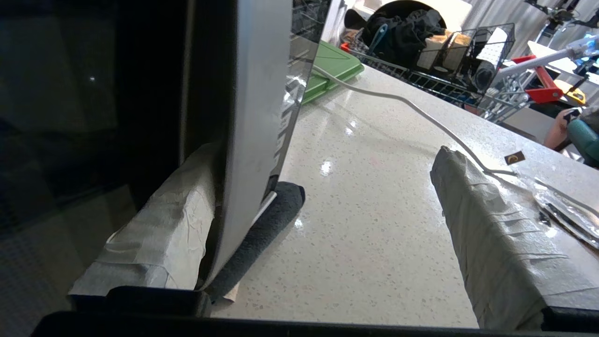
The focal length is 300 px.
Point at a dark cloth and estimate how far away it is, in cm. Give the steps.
Location: (402, 43)
Opposite edges: (402, 18), (406, 66)
Size in pixels = √((406 - 402)² + (66 - 18)²) = 48 px
Physical size ≈ 18.2 cm
Distance = focal length · physical size / size in pixels = 300 · 18.2 / 48 = 113.8 cm
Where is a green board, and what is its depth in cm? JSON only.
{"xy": [335, 61], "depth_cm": 59.6}
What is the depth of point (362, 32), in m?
1.226
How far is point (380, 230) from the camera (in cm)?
33.9
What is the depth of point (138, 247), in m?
0.073
